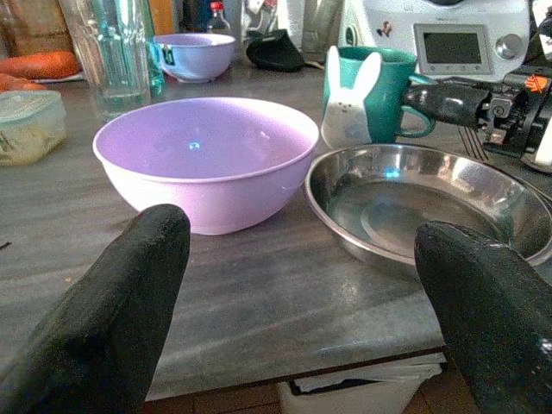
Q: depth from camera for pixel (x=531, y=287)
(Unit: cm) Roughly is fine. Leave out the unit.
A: 7
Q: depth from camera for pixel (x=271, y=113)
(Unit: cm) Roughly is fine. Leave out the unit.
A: 28
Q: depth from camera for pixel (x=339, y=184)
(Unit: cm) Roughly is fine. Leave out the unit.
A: 27
